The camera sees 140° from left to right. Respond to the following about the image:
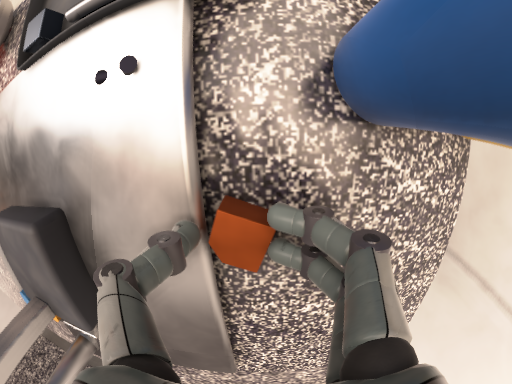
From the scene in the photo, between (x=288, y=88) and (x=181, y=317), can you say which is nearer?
(x=288, y=88)

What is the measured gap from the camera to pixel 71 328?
8.34 inches

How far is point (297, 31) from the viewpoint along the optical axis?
0.105 meters

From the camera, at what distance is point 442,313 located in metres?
0.551

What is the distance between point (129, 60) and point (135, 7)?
44mm

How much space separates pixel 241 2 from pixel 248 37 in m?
0.030

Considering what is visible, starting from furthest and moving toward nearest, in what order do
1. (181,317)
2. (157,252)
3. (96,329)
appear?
(96,329), (181,317), (157,252)

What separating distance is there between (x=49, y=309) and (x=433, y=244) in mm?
417

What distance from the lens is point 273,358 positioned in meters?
0.211

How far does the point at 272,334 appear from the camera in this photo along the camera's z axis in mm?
191

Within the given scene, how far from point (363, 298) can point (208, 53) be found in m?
0.147

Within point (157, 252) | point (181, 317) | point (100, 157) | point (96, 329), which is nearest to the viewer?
point (157, 252)

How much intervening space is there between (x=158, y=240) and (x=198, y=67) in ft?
0.351

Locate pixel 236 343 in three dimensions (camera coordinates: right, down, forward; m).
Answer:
(-0.023, 0.177, 0.200)

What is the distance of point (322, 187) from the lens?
137mm

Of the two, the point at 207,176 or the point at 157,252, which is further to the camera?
the point at 207,176

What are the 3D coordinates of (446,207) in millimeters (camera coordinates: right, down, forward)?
(177, 14, 138)

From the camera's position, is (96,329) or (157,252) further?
(96,329)

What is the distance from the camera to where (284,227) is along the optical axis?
10.8 centimetres

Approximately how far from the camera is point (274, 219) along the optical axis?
4.34 inches

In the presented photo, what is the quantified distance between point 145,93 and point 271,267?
0.153 m

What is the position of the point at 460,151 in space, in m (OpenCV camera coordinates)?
(0.181, -0.036, 0.121)

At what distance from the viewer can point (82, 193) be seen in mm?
127
